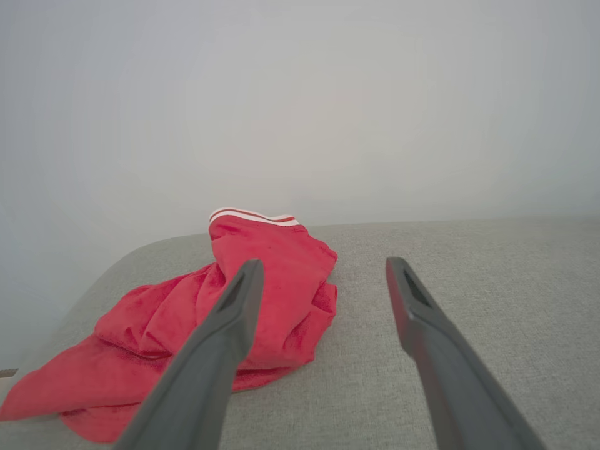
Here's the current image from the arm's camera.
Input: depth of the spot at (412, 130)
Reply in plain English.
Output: The spot at (412, 130) lies at roughly 50.4cm from the camera.
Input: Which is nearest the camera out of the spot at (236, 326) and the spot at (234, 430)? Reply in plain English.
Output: Between the spot at (236, 326) and the spot at (234, 430), the one closer to the camera is the spot at (236, 326).
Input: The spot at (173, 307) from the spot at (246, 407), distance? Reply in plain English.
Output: The spot at (246, 407) lies at a distance from the spot at (173, 307) of about 9.2cm.
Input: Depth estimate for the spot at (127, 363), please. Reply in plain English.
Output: The spot at (127, 363) sits 23.6cm from the camera.
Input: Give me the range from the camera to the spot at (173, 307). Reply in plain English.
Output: The distance between the lens and the spot at (173, 307) is 24.6cm.
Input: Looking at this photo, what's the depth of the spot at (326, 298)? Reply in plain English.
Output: The picture puts the spot at (326, 298) at a depth of 26.7cm.
